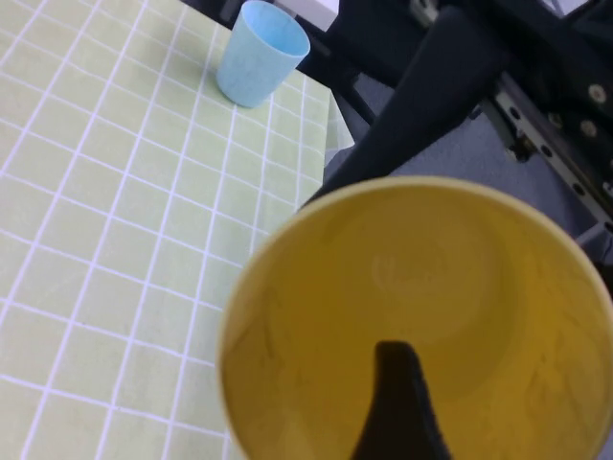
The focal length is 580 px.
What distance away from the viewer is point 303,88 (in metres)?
0.944

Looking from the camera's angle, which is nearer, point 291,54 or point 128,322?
point 128,322

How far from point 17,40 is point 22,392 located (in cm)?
39.6

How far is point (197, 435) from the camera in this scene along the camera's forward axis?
1.561 ft

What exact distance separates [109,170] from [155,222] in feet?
0.234

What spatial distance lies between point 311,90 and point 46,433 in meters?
0.695

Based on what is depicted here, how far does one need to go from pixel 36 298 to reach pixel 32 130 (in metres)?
0.187

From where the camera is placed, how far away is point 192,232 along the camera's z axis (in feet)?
1.988

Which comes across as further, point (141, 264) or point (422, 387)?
point (141, 264)

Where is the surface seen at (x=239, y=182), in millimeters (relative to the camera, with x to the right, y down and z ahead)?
(-82, -66, 702)

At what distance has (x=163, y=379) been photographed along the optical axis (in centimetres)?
48.6

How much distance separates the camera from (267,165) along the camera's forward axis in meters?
0.760

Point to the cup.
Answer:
(420, 316)

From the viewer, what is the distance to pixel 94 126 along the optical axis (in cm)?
61.3

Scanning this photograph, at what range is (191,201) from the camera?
0.632 metres

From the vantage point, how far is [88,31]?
704 millimetres

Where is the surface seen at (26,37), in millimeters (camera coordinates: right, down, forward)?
(-304, -215, 635)
